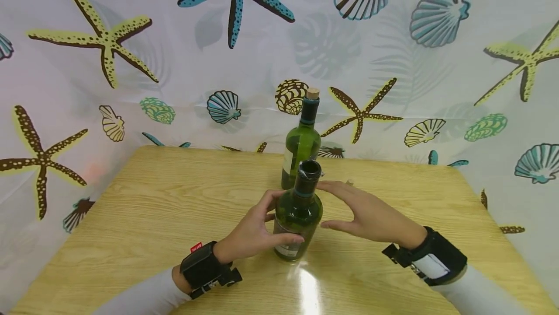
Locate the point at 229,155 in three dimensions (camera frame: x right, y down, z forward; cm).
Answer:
(-15.1, -0.6, 67.9)

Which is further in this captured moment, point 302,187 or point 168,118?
point 168,118

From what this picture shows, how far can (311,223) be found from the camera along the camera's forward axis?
341mm

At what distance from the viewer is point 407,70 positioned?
0.45 meters

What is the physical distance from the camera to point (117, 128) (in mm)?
574

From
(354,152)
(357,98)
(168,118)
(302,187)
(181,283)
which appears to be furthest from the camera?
(354,152)

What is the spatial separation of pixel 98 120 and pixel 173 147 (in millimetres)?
214

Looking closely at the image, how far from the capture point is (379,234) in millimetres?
316

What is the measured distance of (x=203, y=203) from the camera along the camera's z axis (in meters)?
0.55

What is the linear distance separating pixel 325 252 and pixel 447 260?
0.24m

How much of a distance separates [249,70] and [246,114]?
12.5 cm

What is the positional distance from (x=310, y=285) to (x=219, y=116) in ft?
1.54

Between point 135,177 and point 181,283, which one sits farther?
point 135,177

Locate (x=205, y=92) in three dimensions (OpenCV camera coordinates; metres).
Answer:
(-0.172, -0.170, 0.523)

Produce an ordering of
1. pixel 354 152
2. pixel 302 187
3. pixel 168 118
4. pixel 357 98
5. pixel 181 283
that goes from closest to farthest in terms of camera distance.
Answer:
pixel 302 187 → pixel 181 283 → pixel 357 98 → pixel 168 118 → pixel 354 152

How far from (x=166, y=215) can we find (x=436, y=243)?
530 millimetres

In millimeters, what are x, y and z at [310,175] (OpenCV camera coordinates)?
(38, 24, 262)

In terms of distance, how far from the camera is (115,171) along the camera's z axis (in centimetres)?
59.5

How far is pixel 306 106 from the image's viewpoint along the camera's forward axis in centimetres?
38.6

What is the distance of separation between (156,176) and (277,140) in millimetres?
352

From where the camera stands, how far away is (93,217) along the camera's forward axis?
0.51 metres

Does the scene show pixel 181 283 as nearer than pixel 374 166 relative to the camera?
Yes

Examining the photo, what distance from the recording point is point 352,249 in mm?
474
